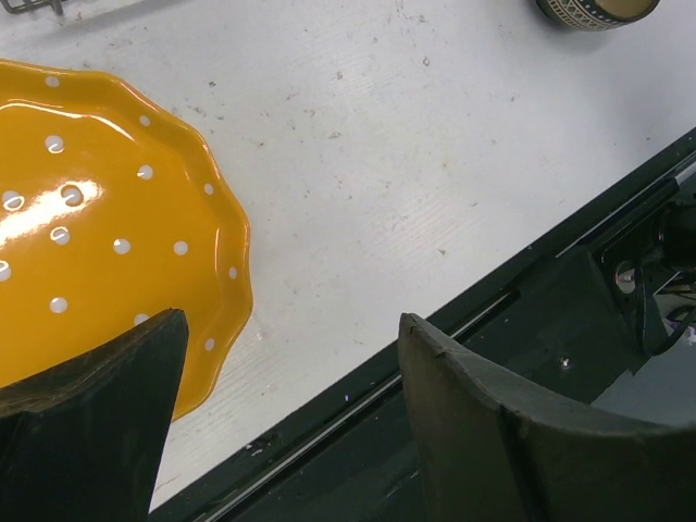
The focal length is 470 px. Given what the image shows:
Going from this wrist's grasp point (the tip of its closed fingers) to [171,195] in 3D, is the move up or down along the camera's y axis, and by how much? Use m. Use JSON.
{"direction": "up", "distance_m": 0.054}

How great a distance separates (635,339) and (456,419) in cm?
46.1

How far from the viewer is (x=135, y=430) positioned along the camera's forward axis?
0.10m

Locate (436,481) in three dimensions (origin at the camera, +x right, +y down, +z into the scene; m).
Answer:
(0.020, 0.049, 0.106)

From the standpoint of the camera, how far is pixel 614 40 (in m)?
0.47

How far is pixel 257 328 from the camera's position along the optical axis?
315 millimetres

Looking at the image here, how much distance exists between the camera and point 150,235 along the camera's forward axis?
0.24 metres

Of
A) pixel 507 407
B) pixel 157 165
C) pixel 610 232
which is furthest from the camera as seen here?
pixel 610 232

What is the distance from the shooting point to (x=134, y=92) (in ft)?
0.75

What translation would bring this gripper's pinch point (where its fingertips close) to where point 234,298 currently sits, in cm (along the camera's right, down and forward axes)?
(-4.5, 0.2, 10.8)

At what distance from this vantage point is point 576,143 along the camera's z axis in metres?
0.45

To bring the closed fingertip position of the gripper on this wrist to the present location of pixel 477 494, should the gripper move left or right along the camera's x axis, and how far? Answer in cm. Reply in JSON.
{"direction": "right", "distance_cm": 4.0}

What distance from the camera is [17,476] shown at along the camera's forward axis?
0.06 m

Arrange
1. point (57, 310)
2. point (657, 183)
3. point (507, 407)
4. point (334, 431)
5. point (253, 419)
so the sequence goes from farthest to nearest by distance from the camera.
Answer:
1. point (657, 183)
2. point (334, 431)
3. point (253, 419)
4. point (57, 310)
5. point (507, 407)

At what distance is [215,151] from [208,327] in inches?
4.76

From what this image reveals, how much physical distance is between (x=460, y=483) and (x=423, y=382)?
0.03 meters

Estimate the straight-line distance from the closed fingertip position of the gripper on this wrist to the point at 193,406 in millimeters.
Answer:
125

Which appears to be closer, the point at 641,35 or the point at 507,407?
the point at 507,407

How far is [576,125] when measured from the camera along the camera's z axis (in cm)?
44.7

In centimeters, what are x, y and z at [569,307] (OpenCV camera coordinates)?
(19.8, 4.2, 44.0)

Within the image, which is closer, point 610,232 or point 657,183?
point 610,232

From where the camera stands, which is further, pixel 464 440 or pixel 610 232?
pixel 610 232

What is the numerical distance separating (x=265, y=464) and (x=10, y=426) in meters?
0.29

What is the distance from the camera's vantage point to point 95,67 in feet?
0.90

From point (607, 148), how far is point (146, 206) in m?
0.42

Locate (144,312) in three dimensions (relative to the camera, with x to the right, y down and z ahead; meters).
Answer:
(-0.108, 0.027, 0.241)

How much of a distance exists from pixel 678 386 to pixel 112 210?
55.2cm
